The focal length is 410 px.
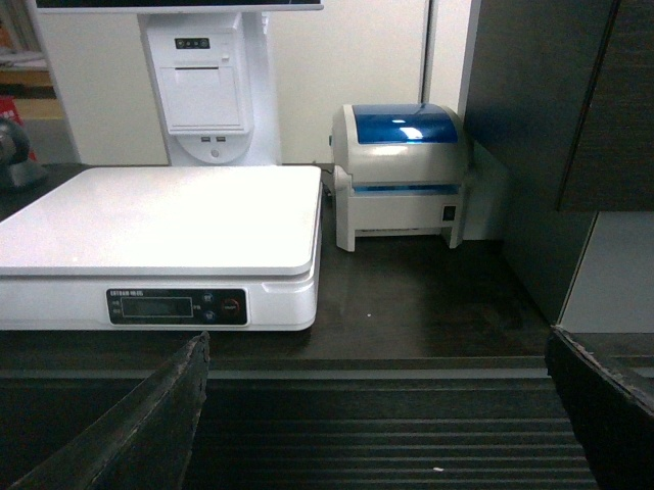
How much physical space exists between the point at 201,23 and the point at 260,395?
0.487 meters

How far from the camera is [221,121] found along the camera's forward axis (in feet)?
2.034

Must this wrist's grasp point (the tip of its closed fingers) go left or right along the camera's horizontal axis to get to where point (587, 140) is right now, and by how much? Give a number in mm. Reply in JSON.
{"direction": "right", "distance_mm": 157}

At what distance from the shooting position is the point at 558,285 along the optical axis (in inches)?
16.02

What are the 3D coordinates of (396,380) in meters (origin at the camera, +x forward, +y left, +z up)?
(0.407, -0.060, -0.125)

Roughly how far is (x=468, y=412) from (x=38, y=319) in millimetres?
432

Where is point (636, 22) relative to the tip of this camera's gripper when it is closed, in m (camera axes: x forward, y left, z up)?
(0.140, -0.164, 0.156)

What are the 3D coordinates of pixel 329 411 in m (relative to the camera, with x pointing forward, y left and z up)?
(0.419, 0.006, -0.161)

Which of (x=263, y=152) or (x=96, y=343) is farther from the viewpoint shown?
(x=263, y=152)

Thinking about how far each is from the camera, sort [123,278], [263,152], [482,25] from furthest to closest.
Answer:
[263,152] → [482,25] → [123,278]

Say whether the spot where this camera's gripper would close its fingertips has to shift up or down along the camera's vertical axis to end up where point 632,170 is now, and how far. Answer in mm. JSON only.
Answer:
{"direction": "up", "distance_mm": 79}

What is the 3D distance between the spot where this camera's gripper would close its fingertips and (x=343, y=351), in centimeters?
31.3

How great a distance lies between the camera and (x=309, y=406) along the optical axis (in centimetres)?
41.6

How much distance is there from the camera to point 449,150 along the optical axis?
0.500 m

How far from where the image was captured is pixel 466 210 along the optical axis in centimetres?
54.3

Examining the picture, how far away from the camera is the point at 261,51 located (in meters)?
0.608

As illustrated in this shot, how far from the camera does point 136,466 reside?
0.226ft

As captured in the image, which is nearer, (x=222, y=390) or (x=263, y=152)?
(x=222, y=390)

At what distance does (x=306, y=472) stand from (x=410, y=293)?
0.232 meters

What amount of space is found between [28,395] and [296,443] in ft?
0.871

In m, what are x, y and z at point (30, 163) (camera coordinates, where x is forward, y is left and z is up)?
(0.790, 0.584, 0.172)

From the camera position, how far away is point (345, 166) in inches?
19.86

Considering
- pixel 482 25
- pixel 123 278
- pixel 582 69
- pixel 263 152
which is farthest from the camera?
pixel 263 152

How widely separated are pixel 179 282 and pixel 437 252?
336 mm

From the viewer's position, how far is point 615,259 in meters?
0.354

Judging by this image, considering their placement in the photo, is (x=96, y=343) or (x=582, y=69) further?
(x=96, y=343)

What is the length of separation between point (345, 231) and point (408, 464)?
28.6cm
